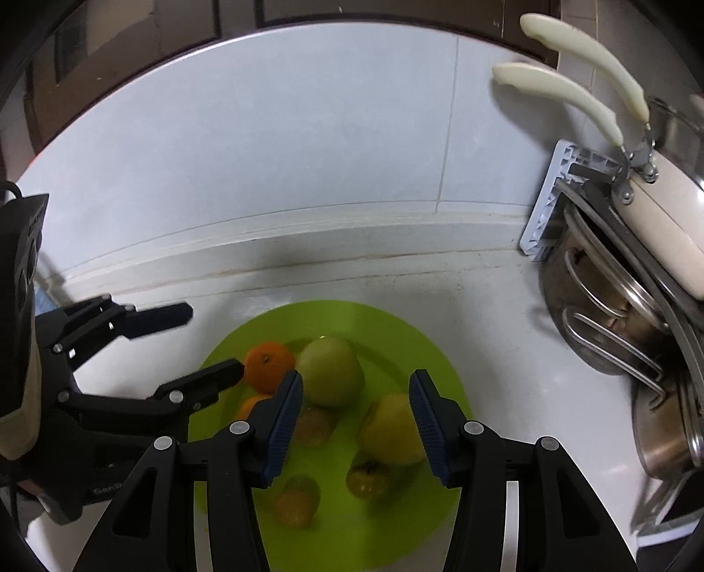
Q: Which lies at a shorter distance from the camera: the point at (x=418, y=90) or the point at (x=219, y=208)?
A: the point at (x=418, y=90)
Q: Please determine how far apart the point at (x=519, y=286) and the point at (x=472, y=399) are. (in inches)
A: 6.3 in
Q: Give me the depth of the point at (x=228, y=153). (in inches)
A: 8.0 in
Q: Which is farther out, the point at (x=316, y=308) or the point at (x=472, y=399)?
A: the point at (x=316, y=308)
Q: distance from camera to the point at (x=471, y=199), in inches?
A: 10.8 in
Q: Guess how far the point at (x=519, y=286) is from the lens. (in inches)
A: 11.0 in
